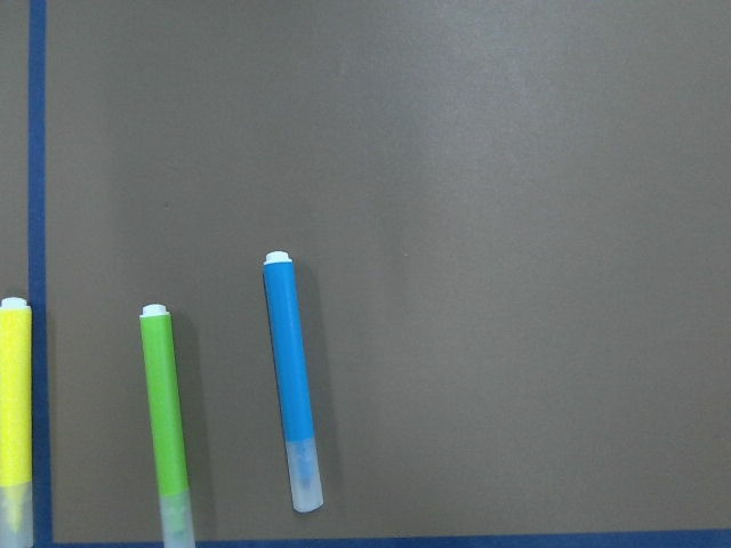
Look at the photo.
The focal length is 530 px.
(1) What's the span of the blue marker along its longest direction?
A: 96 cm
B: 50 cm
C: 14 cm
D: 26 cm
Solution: C
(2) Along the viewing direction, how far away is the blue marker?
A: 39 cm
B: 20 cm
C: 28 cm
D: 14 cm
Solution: C
